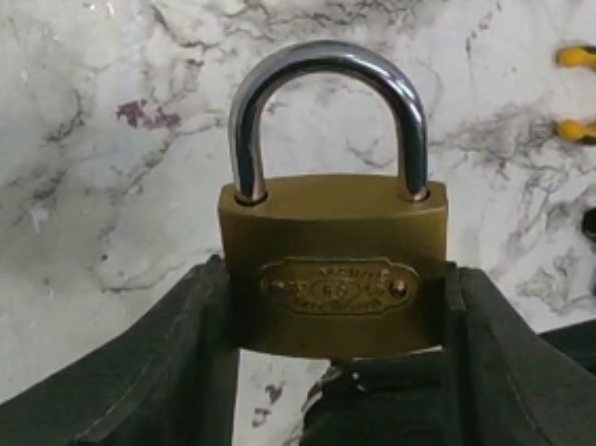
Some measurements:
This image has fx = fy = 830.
Prompt: Width of the brass padlock please. (Unit: m)
Response: 0.036 m.

Prompt: depth of the brass padlock
(Unit: m)
Response: 0.133 m.

